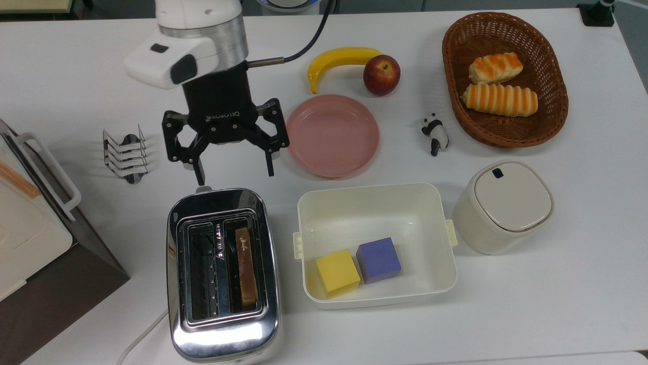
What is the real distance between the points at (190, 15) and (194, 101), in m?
0.099
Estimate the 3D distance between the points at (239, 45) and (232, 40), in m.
0.012
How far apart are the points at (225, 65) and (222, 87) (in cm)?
2.8
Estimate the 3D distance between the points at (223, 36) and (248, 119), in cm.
11.6
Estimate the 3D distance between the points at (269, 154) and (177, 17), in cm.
20.4
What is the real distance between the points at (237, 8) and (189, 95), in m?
0.109
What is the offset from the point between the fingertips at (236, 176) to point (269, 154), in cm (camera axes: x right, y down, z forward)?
4.7, -2.8, -2.7
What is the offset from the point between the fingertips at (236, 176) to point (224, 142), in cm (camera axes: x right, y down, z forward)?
-0.7, -4.1, -4.7
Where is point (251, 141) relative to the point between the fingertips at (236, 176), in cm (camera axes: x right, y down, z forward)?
2.8, -4.3, -5.0
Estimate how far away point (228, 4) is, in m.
0.446
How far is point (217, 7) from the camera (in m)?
0.438
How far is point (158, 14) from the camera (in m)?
0.448
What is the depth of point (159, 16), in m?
0.447
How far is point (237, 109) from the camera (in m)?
0.513
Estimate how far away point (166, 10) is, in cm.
43.7
